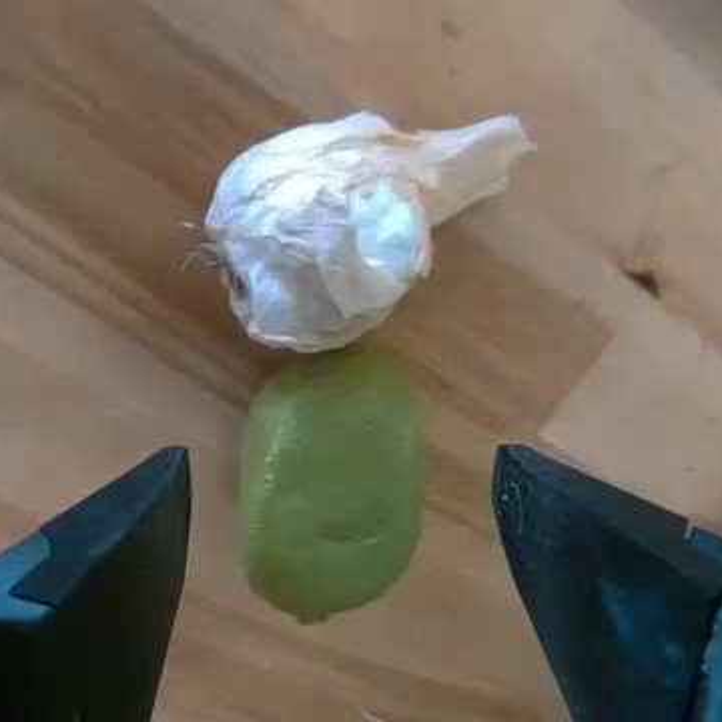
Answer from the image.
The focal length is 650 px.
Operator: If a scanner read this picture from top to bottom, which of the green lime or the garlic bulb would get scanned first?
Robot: the garlic bulb
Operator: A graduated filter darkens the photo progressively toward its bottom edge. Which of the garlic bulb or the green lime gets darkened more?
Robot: the green lime
